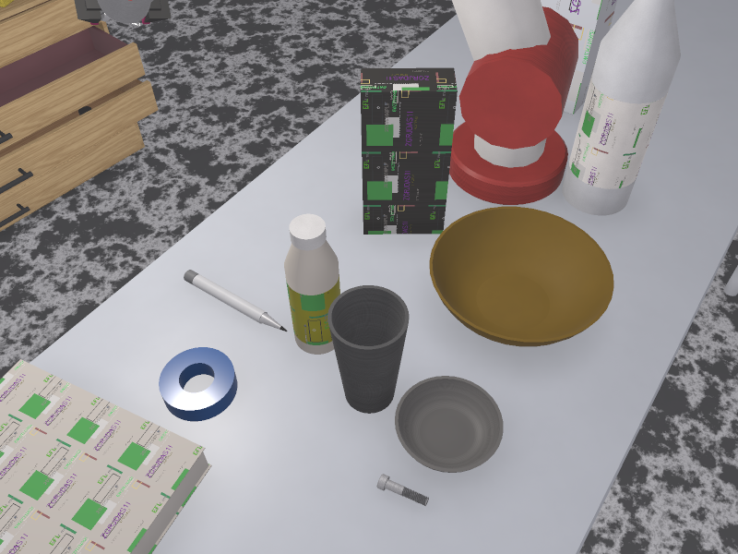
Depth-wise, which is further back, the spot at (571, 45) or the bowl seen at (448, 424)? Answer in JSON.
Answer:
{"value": "spot at (571, 45)"}
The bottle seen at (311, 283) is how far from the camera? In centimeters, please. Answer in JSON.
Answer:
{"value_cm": 58.5}
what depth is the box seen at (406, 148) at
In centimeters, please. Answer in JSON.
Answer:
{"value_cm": 67.9}
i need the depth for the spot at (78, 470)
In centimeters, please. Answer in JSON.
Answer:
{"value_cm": 55.1}
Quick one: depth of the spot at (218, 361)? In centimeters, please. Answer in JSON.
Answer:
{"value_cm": 63.5}
